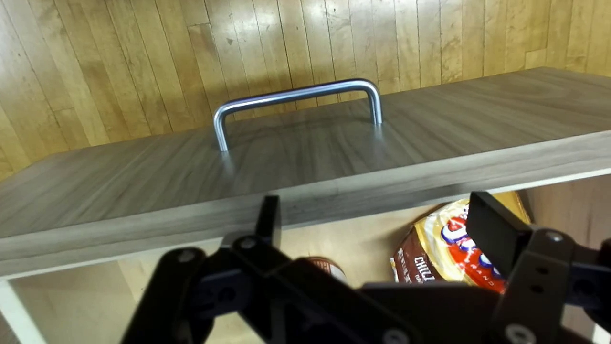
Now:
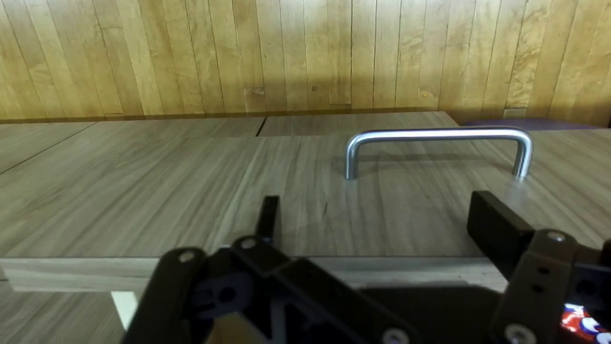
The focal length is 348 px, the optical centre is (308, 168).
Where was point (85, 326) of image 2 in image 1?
out of view
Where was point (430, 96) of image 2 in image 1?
hidden
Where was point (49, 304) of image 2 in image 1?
out of view
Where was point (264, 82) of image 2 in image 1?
hidden
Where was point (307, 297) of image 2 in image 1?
on the gripper
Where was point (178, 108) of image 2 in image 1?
hidden
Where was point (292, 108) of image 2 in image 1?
hidden
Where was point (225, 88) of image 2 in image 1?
hidden
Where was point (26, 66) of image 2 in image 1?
out of view
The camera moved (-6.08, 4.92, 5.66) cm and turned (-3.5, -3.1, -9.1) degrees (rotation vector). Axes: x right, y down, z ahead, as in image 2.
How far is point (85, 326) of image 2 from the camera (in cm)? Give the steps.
Same point in image 1: out of view, so can't triangulate
Depth by eye ≈ 31.3 cm
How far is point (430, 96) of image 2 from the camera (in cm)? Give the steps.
Same point in image 1: hidden, so can't triangulate
Depth by eye ≈ 92.8 cm
